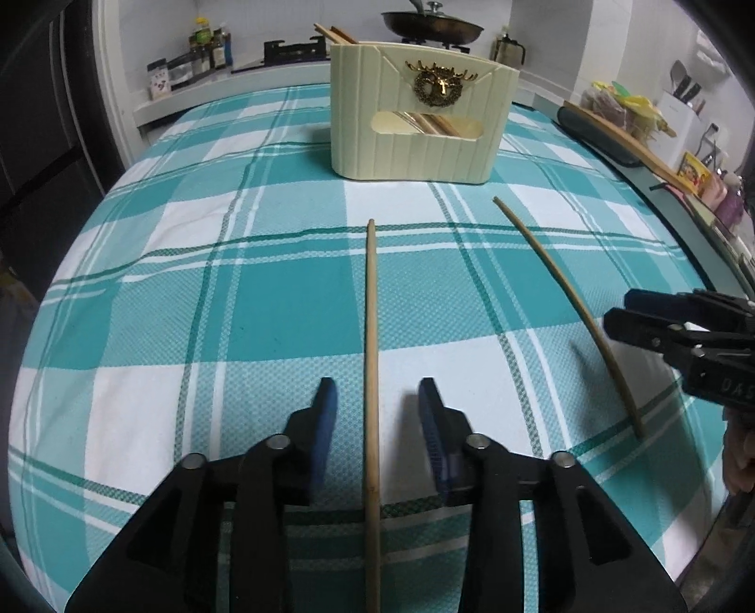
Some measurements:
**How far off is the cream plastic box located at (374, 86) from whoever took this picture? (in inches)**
6.7 inches

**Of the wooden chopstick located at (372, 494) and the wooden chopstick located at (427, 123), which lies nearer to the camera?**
the wooden chopstick located at (372, 494)

